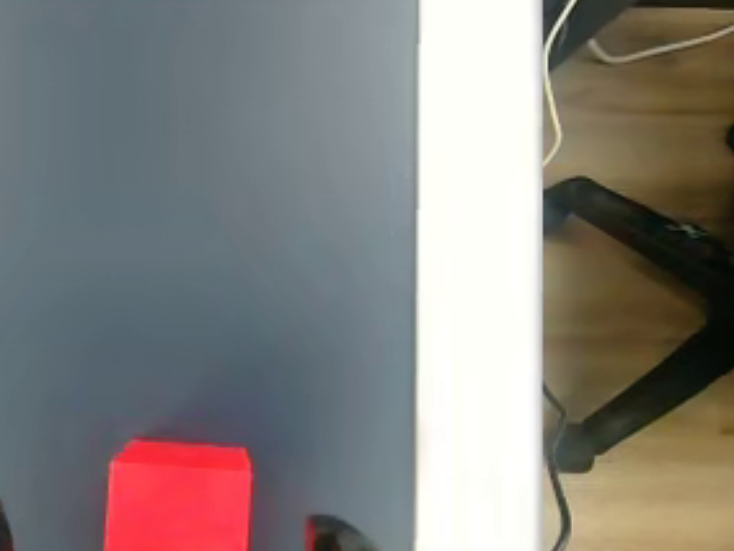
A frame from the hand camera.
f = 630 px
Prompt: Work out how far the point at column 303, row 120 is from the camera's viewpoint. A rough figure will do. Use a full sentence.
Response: The distance from the camera to the point at column 303, row 120 is 242 mm.

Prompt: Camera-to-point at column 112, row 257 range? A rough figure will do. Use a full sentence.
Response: The photo places the point at column 112, row 257 at a depth of 221 mm.

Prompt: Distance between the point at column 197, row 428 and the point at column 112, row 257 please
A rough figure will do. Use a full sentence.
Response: In the real scene, the point at column 197, row 428 and the point at column 112, row 257 are separated by 71 mm, point to point.

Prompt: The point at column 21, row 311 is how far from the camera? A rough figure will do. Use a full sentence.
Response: The estimated depth of the point at column 21, row 311 from the camera is 211 mm.

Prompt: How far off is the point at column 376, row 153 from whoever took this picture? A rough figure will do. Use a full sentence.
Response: From where the picture was taken, the point at column 376, row 153 is about 247 mm away.

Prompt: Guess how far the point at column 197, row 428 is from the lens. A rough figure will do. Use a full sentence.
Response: In camera coordinates, the point at column 197, row 428 has a depth of 221 mm.

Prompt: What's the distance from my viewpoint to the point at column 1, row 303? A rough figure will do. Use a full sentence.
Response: The camera is separated from the point at column 1, row 303 by 210 mm.

